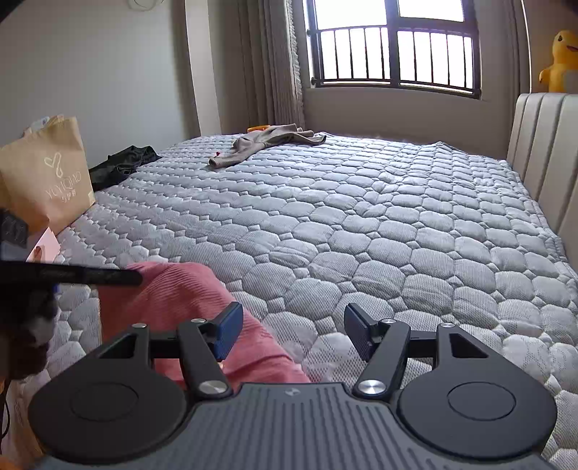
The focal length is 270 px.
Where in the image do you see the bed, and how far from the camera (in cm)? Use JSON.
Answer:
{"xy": [361, 224], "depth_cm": 47.4}

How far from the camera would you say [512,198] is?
521 mm

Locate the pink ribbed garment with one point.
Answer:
(188, 307)

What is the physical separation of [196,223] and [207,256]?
5.75 inches

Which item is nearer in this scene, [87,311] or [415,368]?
[415,368]

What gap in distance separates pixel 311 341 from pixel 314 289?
0.081 m

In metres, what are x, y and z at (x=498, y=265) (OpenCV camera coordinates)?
(0.324, 0.033, 0.333)

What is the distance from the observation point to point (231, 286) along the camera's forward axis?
14.15 inches

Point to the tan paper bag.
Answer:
(47,174)

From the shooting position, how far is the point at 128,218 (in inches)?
24.20

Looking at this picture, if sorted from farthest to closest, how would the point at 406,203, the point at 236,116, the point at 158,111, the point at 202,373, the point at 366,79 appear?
the point at 236,116 > the point at 366,79 > the point at 158,111 > the point at 406,203 > the point at 202,373

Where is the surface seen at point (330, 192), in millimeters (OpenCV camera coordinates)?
(88, -120, 613)

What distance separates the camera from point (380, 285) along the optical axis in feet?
1.091

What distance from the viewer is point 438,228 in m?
0.437

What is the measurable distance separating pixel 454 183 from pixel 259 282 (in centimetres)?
58.8

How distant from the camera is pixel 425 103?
1.558 metres

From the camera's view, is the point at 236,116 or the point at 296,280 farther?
the point at 236,116

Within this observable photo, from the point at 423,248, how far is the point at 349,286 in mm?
151

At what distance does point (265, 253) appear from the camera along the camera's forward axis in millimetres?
422

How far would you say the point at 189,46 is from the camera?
143.6 centimetres
